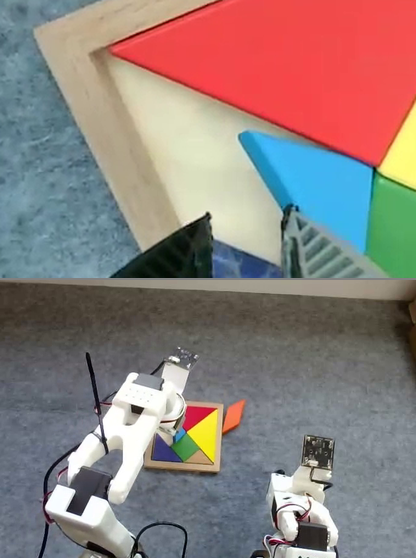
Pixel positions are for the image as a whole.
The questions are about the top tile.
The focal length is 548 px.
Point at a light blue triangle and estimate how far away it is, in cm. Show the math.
Position in the image: (320, 182)
Endpoints: (239, 141), (369, 212)
Span in pixels = √((369 - 239)² + (212 - 141)²) = 148 px
True span ≈ 3.6 cm
Depth = focal length · true span / span in pixels = 548 · 3.6 / 148 = 13.3 cm
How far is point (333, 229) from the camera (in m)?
0.13
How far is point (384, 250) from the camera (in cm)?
13.7
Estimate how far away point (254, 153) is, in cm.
13.3
